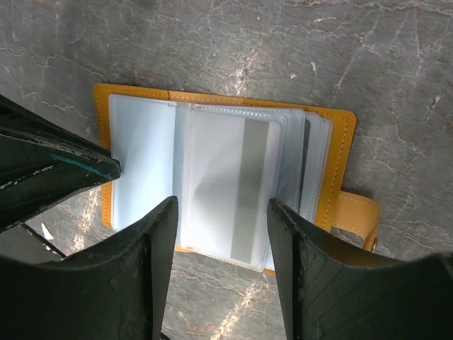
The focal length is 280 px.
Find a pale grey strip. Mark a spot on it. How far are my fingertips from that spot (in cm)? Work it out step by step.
Where the fingertips would meet: at (221, 203), depth: about 14.9 cm
Pale grey strip: at (255, 129), depth: about 14.4 cm
Ahead = object depth - fingertip depth = 14.4 - 14.9 = -0.5 cm
Right of the fingertips: about 1.8 cm
Down from the fingertips: about -3.9 cm
Distance = sqrt(ahead^2 + right^2 + down^2) = sqrt((-0.5)^2 + 1.8^2 + (-3.9)^2) = 4.3 cm
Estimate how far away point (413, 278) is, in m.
0.040
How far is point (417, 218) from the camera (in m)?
0.140
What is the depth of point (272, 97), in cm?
14.8
